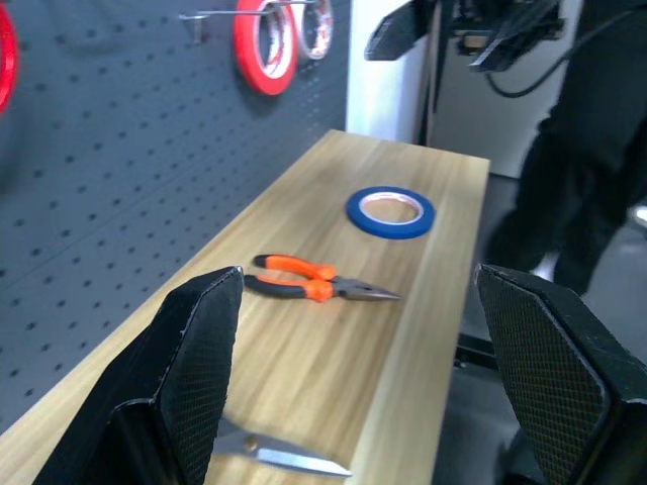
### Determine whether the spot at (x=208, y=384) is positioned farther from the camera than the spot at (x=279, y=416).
no

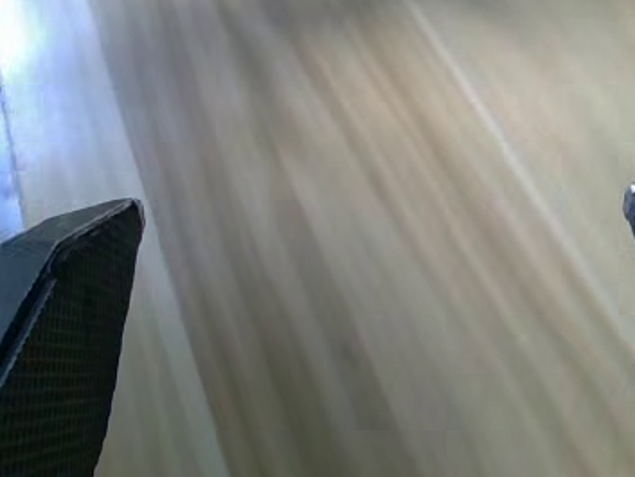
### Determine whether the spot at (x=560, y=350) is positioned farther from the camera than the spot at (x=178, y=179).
no

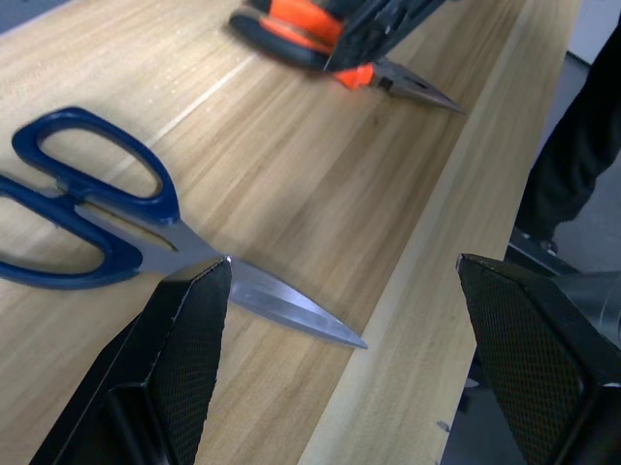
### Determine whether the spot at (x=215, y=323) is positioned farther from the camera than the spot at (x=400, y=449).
no

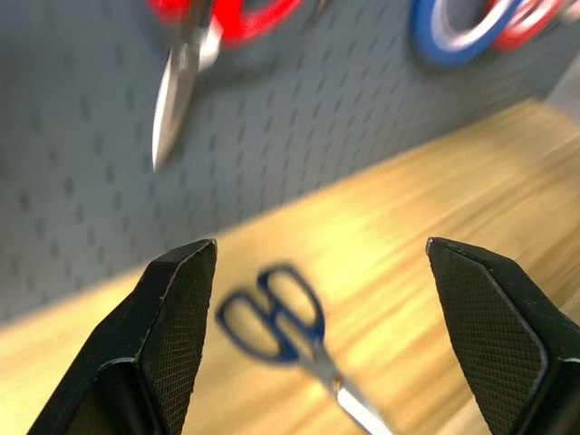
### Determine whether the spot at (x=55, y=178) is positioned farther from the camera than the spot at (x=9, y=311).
no

